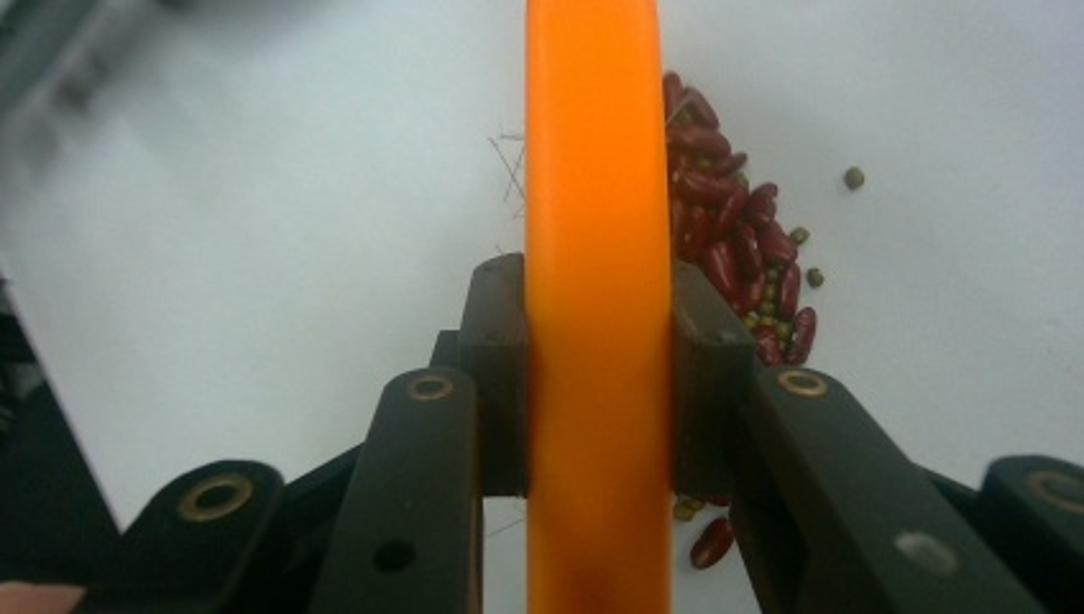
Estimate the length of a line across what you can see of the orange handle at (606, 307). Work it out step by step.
Real span ≈ 2.1 cm
Endpoints: (527, 307), (668, 307)
Span in pixels = 668 - 527 = 141 px
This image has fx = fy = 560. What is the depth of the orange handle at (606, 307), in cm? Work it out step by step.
Depth = focal length · real span / span in pixels = 560 · 2.1 / 141 = 8.3 cm
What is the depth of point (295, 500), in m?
0.064
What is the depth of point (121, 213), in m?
0.246
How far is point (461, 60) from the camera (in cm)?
19.7
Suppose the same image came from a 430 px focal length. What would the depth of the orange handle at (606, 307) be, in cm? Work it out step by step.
Depth = focal length · real span / span in pixels = 430 · 2.1 / 141 = 6.4 cm
